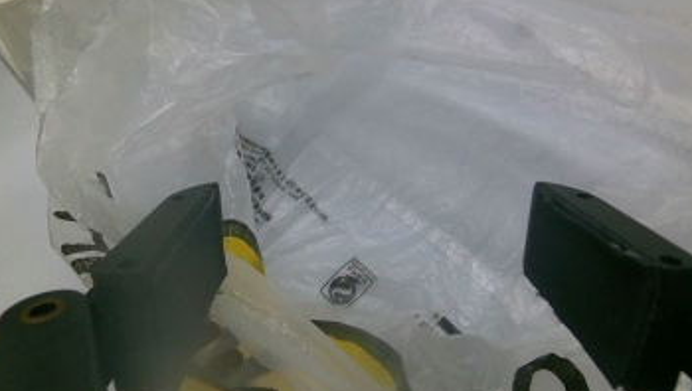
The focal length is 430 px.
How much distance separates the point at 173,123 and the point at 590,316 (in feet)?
0.520

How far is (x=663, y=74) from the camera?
8.45 inches

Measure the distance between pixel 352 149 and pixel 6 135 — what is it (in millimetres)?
228

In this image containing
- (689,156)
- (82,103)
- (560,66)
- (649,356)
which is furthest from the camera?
(560,66)

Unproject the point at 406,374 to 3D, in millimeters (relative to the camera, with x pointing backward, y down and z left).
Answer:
(-136, 56, -19)

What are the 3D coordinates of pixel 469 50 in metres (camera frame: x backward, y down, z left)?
(-0.240, -0.082, -0.069)

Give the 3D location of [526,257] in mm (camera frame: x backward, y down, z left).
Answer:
(-97, 14, -40)

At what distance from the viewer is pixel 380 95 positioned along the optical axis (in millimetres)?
232

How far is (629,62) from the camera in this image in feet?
0.729

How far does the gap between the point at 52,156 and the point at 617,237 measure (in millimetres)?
151

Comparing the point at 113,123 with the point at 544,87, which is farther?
the point at 544,87

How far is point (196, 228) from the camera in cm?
8.1

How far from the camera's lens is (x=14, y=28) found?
0.228 meters

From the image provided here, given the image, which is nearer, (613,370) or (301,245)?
(613,370)

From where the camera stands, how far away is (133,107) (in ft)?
0.554

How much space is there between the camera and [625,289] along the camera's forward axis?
7.0cm

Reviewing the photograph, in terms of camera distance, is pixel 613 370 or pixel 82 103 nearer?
pixel 613 370

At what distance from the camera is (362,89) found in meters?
0.236

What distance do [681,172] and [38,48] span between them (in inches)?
10.45

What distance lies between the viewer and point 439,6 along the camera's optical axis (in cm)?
25.4

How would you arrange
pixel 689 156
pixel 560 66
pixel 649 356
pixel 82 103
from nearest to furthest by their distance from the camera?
pixel 649 356
pixel 82 103
pixel 689 156
pixel 560 66

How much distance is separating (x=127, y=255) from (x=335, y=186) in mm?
145

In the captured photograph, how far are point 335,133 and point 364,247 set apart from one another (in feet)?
0.219
